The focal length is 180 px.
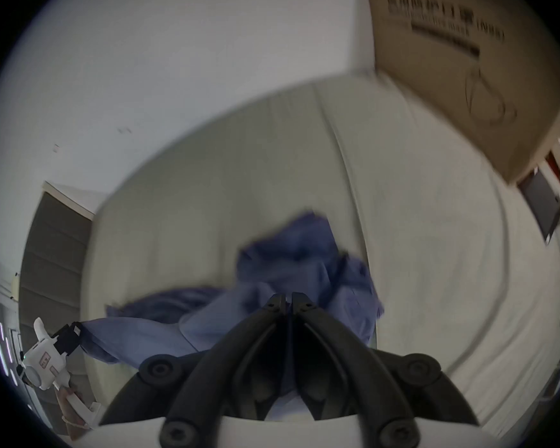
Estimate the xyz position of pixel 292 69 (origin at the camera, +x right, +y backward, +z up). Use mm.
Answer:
(36, -443, 494)

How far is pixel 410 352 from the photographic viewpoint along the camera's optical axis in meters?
0.141

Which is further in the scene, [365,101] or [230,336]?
[365,101]

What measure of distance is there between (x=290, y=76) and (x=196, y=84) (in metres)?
0.302

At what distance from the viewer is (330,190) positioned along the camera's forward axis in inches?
10.53

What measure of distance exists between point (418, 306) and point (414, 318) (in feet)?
0.054

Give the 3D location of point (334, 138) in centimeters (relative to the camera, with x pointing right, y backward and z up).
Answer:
(10.4, -31.4, 16.5)

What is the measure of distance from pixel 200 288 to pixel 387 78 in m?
0.738

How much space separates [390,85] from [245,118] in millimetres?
437

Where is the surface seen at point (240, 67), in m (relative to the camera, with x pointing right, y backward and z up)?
(-0.124, -0.406, 0.471)

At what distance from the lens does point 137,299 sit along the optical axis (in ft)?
0.954

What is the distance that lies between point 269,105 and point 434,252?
0.512 metres

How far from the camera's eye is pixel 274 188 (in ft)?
0.985

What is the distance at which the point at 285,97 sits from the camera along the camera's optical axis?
441mm

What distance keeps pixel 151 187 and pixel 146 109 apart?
27.6cm

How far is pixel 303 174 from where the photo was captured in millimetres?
296

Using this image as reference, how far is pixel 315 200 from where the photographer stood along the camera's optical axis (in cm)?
26.8

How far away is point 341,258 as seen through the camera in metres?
0.212

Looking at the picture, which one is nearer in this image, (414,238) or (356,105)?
(414,238)

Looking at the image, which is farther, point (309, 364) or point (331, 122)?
point (331, 122)

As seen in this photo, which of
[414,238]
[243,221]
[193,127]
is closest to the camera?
[414,238]

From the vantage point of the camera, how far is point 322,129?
1.100 feet

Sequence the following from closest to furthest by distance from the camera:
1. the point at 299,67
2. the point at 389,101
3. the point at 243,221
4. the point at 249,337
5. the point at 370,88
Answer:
the point at 249,337 < the point at 243,221 < the point at 389,101 < the point at 370,88 < the point at 299,67
